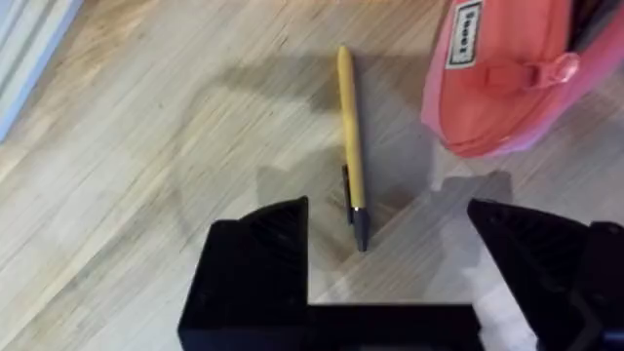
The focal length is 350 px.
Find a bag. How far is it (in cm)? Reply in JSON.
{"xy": [507, 79], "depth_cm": 16.9}
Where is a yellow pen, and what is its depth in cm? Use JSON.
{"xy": [348, 146], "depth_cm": 25.0}
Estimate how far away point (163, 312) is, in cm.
28.9
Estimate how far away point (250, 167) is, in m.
0.266
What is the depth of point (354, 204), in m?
0.254
